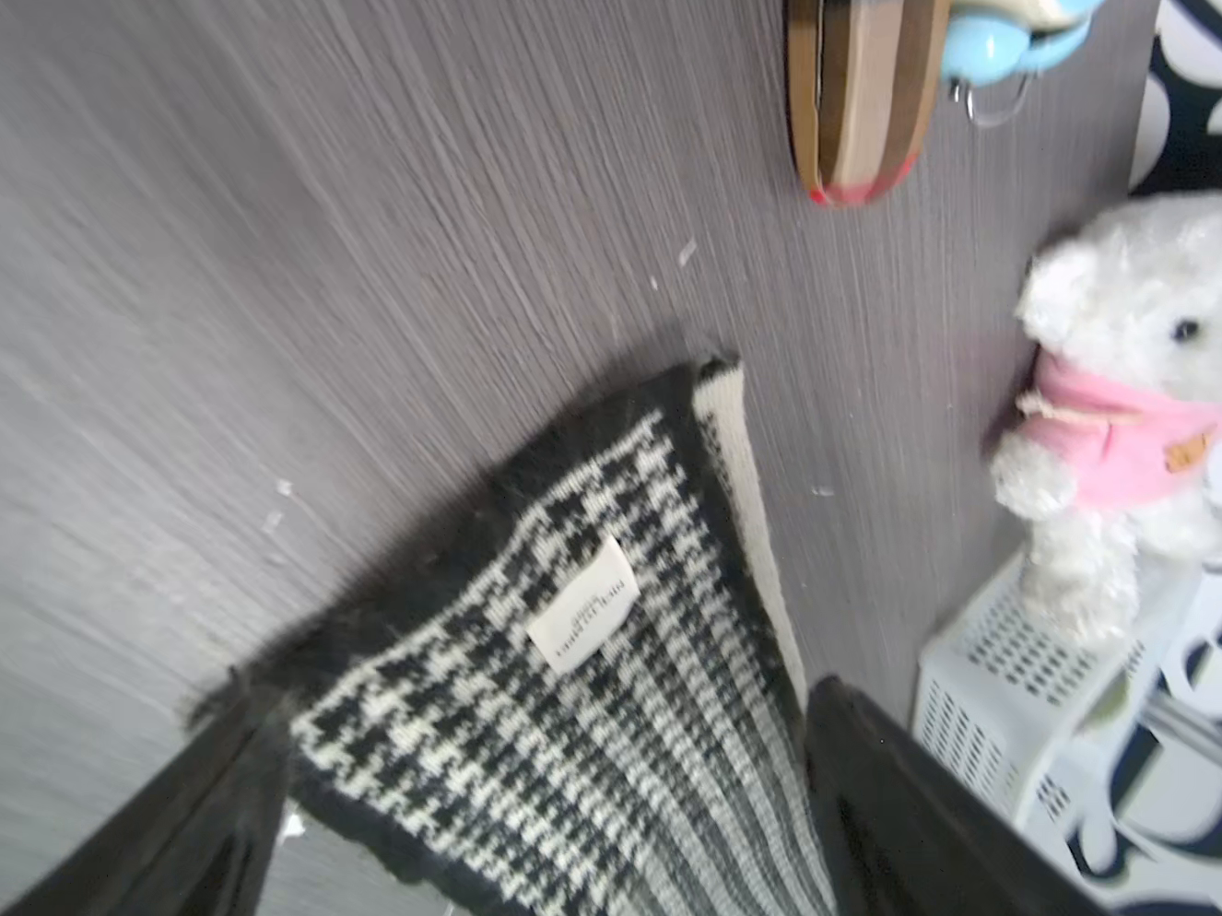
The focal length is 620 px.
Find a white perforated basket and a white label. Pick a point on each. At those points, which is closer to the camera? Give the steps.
White perforated basket: at (1012, 689), depth ≈ 46.9 cm
White label: at (593, 601), depth ≈ 25.9 cm
Depths: 25.9 < 46.9
Closer to the camera: white label
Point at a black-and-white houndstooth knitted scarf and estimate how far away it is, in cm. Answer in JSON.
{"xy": [593, 801], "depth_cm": 30.8}
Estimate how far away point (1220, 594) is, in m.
0.634
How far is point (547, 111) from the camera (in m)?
0.185
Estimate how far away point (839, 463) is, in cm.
34.4
